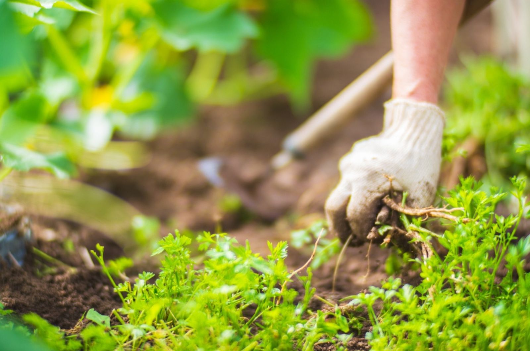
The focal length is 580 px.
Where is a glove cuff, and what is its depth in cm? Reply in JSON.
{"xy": [414, 123], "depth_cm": 68.9}
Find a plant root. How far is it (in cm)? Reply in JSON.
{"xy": [425, 211], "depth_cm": 62.3}
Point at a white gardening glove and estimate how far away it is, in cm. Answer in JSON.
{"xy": [385, 164], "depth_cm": 66.9}
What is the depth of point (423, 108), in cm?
68.6
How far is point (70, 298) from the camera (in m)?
0.650
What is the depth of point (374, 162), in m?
0.672
